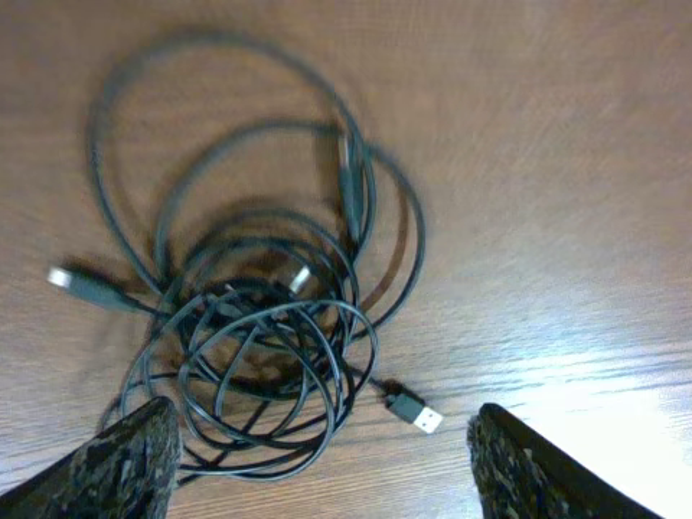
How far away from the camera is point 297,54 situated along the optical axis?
22.4cm

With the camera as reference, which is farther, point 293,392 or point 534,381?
point 534,381

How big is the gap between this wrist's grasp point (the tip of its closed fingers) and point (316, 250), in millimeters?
146

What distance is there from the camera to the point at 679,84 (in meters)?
0.264

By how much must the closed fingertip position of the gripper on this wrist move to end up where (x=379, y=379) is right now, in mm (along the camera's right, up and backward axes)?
(21, -31, -158)

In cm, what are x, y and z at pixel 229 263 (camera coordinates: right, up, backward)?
(-5.8, -0.2, -23.1)

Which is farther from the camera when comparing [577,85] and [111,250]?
[577,85]

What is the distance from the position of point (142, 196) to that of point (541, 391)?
0.242 meters

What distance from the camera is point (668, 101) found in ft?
0.867

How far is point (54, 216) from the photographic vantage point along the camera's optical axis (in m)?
0.213

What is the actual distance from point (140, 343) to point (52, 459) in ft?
0.239

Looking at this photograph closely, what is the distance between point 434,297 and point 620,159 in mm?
131

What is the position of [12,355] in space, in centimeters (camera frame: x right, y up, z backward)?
(-15.9, -4.6, -21.7)

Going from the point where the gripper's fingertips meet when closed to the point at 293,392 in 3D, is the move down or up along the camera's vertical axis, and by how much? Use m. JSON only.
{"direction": "down", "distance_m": 0.035}

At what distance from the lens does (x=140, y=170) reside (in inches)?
8.57

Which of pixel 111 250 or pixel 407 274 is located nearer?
pixel 111 250

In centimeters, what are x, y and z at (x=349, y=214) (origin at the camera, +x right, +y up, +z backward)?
(0.2, 2.3, -23.5)

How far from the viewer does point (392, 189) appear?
0.241m

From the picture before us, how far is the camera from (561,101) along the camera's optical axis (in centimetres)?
25.2

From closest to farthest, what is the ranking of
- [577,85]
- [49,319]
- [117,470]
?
[117,470] → [49,319] → [577,85]

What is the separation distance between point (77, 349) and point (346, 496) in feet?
0.531

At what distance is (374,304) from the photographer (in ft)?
0.812

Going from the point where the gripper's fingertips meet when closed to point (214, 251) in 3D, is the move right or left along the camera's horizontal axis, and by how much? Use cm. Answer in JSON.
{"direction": "left", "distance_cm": 6.1}

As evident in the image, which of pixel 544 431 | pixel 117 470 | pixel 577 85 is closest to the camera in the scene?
pixel 117 470

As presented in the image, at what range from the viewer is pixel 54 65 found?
20.5 cm

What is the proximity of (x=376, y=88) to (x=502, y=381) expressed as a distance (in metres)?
0.174

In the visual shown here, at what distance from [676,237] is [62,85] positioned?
336 mm
